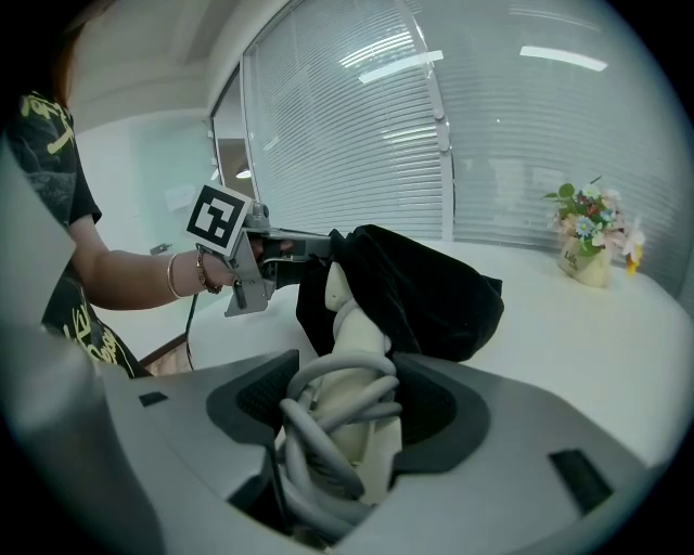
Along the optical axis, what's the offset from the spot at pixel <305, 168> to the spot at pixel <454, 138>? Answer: -35.2cm
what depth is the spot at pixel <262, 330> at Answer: 22.6cm
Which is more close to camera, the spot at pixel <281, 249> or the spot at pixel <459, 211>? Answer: The spot at pixel <281, 249>
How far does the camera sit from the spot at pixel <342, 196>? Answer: 63.9cm
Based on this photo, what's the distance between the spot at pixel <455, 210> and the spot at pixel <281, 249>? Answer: 49.5cm
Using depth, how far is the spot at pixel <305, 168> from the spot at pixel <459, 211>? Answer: 67.7cm
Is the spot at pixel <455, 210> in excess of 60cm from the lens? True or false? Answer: False
